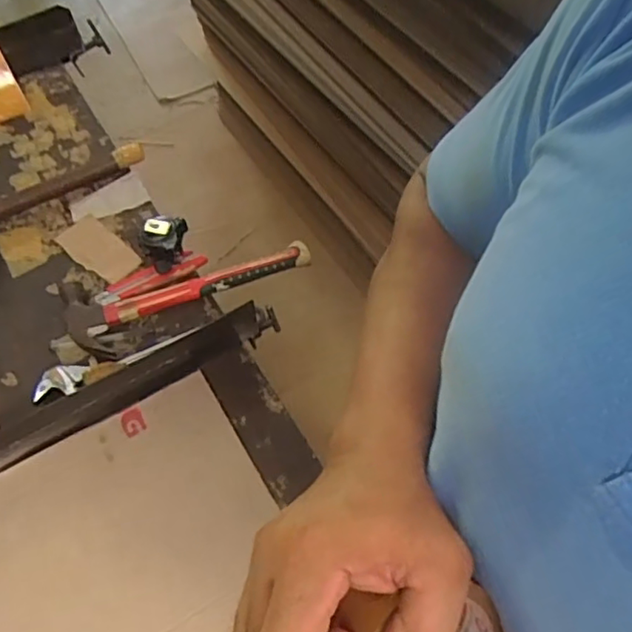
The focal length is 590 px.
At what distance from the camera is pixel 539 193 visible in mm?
259

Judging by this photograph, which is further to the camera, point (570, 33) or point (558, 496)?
point (570, 33)

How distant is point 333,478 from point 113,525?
1.401 ft

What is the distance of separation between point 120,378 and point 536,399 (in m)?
0.54

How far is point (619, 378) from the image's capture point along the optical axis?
0.665 ft

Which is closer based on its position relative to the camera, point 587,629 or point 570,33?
point 587,629

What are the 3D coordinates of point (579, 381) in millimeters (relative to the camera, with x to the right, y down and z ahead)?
(96, 24, 216)

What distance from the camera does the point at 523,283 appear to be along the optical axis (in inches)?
9.82

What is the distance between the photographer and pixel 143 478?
67.3cm

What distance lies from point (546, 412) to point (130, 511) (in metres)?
0.55

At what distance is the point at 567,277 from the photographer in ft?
0.74

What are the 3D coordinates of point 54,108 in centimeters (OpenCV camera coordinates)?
(-43.7, -34.7, 98.7)

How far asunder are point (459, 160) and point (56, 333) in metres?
0.59

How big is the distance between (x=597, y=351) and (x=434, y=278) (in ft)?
0.71

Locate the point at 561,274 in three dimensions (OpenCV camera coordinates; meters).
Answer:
(0.095, -0.016, 0.230)

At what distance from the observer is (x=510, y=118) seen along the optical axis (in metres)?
0.35

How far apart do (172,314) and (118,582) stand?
32.7cm

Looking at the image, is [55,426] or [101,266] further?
[101,266]

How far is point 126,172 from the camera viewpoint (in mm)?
920

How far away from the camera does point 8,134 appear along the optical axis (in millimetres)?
979

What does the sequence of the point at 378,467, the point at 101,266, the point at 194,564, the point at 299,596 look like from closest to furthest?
the point at 299,596, the point at 378,467, the point at 194,564, the point at 101,266

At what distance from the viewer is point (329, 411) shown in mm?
1675

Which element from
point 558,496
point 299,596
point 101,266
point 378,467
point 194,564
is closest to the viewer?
point 558,496
